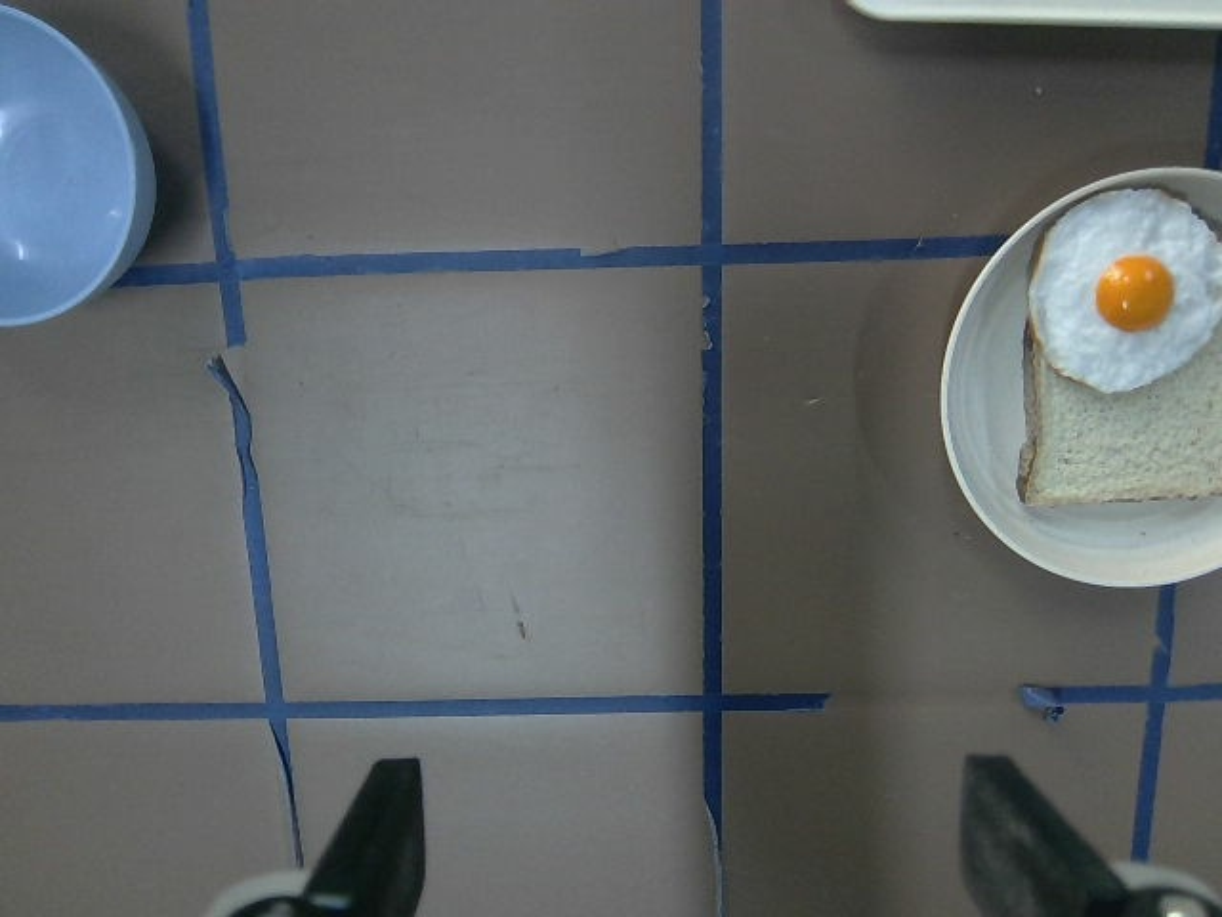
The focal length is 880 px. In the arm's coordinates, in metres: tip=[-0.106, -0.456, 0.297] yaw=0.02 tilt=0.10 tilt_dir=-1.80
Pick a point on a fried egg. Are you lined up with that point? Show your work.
Fried egg: at (1127, 281)
Going straight down, the gripper lands at: (654, 455)
Offset right in the image ≈ 0.217 m
Offset up in the image ≈ 0.086 m
Image right, in the arm's axes = (cos(yaw), sin(yaw)) = (cos(0.02), sin(0.02)) = (1.000, 0.020)
Image up, in the arm's axes = (-sin(yaw), cos(yaw)) = (-0.020, 1.000)
Move = offset right * image right + offset up * image up = 0.217 * (1.000, 0.020) + 0.086 * (-0.020, 1.000) = (0.215, 0.090) m
New position = tip + move = (-0.106, -0.456) + (0.215, 0.090) = (0.109, -0.366) m
Length of the move = sqrt(0.215^2 + 0.090^2) = 0.233 m
Lined up (within 0.02 m)? 0.233 >= 0.02, so no
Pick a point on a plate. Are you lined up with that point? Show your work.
Plate: at (1156, 543)
Going straight down, the gripper lands at: (654, 455)
Offset right in the image ≈ 0.259 m
Offset up in the image ≈ -0.047 m
Image right, in the arm's axes = (cos(yaw), sin(yaw)) = (cos(0.02), sin(0.02)) = (1.000, 0.020)
Image up, in the arm's axes = (-sin(yaw), cos(yaw)) = (-0.020, 1.000)
Move = offset right * image right + offset up * image up = 0.259 * (1.000, 0.020) + (-0.047) * (-0.020, 1.000) = (0.260, -0.042) m
New position = tip + move = (-0.106, -0.456) + (0.260, -0.042) = (0.154, -0.498) m
Length of the move = sqrt(0.260^2 + (-0.042)^2) = 0.263 m
Lined up (within 0.02 m)? 0.263 >= 0.02, so no
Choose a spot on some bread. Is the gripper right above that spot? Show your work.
Bread: at (1148, 444)
Going straight down, the gripper lands at: (654, 455)
Offset right in the image ≈ 0.243 m
Offset up in the image ≈ 0.007 m
Image right, in the arm's axes = (cos(yaw), sin(yaw)) = (cos(0.02), sin(0.02)) = (1.000, 0.020)
Image up, in the arm's axes = (-sin(yaw), cos(yaw)) = (-0.020, 1.000)
Move = offset right * image right + offset up * image up = 0.243 * (1.000, 0.020) + 0.007 * (-0.020, 1.000) = (0.243, 0.012) m
New position = tip + move = (-0.106, -0.456) + (0.243, 0.012) = (0.137, -0.444) m
Length of the move = sqrt(0.243^2 + 0.012^2) = 0.243 m
Lined up (within 0.02 m)? 0.243 >= 0.02, so no
